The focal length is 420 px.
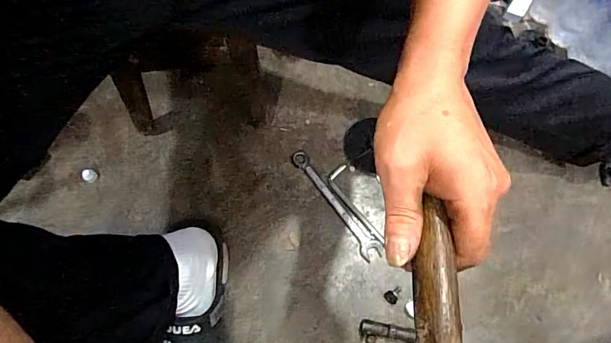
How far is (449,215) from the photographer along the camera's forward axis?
0.258 meters

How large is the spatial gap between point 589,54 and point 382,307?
0.602 metres

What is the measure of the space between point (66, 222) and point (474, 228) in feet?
2.014

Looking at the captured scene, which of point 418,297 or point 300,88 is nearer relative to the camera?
point 418,297

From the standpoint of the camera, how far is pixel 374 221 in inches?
26.70

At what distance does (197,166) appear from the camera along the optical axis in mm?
691

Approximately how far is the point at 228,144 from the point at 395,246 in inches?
19.51

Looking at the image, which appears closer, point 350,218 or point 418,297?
point 418,297

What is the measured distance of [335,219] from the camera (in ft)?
2.204

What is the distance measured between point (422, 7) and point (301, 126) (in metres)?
0.465

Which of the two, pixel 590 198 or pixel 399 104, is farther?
pixel 590 198

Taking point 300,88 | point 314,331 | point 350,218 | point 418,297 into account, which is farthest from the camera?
point 300,88

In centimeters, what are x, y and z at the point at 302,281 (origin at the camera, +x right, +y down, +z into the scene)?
(-0.4, 16.7, 63.8)

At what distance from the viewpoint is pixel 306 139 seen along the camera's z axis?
2.381 feet

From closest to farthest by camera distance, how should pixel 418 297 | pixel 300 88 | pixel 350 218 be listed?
pixel 418 297 < pixel 350 218 < pixel 300 88

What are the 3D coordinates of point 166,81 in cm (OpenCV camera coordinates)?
(-23.9, -15.5, 72.2)

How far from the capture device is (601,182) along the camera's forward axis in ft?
2.356

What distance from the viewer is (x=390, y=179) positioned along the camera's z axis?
25.2cm

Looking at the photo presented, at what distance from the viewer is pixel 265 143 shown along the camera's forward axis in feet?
2.349

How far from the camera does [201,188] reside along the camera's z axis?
2.227 ft

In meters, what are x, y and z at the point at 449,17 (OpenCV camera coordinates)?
(0.092, -0.099, 0.269)

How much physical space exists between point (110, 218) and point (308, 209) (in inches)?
12.16

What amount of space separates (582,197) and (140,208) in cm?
74.0
